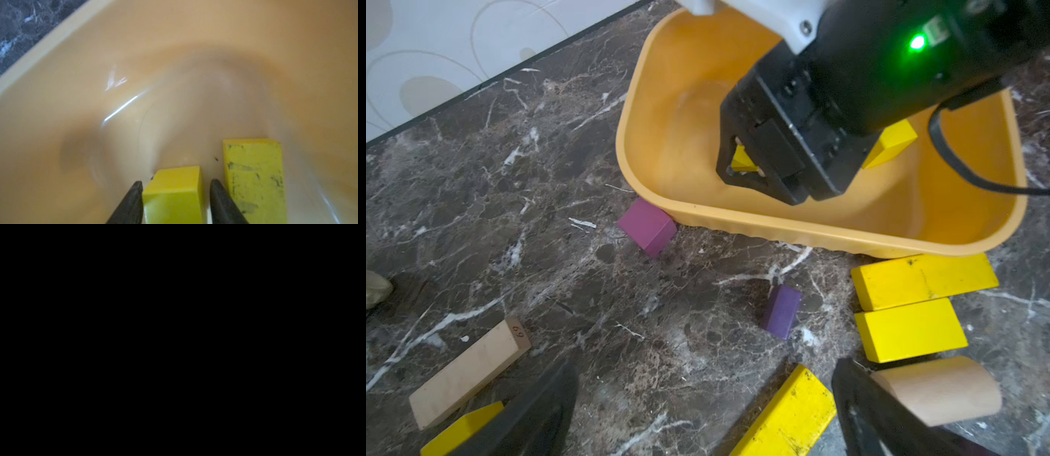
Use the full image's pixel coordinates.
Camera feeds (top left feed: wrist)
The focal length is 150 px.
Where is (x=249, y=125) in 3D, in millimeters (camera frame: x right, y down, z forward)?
(45, 8, 99)

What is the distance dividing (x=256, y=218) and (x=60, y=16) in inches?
8.08

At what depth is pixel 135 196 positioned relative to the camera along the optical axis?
8.1 cm

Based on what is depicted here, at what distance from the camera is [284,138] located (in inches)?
3.73

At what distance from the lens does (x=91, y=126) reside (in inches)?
4.35

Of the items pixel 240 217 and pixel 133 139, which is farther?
pixel 133 139

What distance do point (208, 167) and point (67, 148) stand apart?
9.5 centimetres

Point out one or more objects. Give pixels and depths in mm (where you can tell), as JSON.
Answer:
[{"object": "small yellow block", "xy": [173, 201], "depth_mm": 79}, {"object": "scuffed yellow block", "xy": [254, 178], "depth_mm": 87}, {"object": "orange-yellow tub", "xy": [52, 68]}]

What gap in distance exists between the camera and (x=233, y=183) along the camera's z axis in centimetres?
8.9

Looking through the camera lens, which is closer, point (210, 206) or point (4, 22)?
point (210, 206)

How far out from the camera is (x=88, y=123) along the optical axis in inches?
4.19

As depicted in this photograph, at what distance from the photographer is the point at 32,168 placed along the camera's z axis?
0.082m

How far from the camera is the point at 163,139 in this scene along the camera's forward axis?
4.34 inches

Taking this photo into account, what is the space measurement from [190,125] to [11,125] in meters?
0.093

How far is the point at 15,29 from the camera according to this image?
0.138m

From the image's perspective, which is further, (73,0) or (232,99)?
(73,0)

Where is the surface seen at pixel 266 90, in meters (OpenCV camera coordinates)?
(0.054, -0.013, 0.094)

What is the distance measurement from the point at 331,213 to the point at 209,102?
0.301ft
